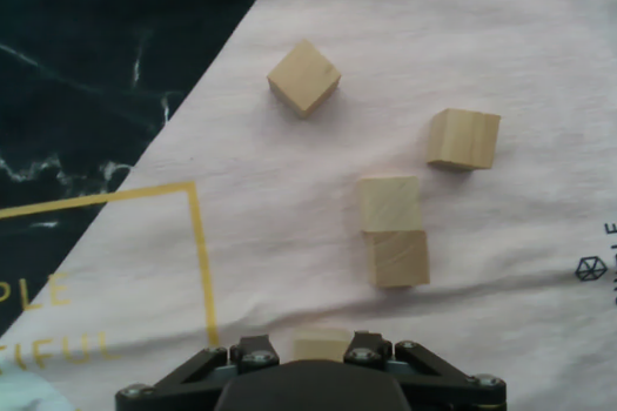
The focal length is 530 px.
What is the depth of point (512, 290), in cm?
32.1
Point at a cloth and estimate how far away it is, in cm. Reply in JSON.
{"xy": [530, 54], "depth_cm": 32.3}
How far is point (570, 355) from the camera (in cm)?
32.1
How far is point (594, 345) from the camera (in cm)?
32.2
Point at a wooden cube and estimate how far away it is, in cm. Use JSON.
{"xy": [321, 344], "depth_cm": 29.5}
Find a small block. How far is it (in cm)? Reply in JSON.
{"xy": [396, 248], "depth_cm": 29.1}
